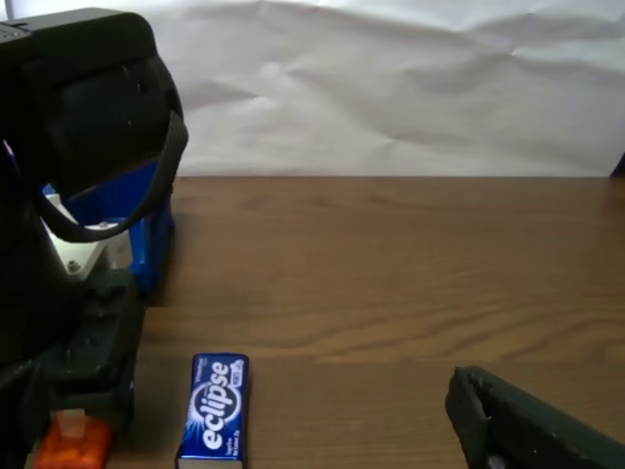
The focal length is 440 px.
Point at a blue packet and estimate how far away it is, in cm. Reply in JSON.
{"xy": [211, 449], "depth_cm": 23.8}
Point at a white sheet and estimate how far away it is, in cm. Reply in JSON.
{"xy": [376, 84], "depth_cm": 55.6}
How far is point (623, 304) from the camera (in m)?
0.379
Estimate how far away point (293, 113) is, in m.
0.574
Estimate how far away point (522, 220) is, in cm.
50.9
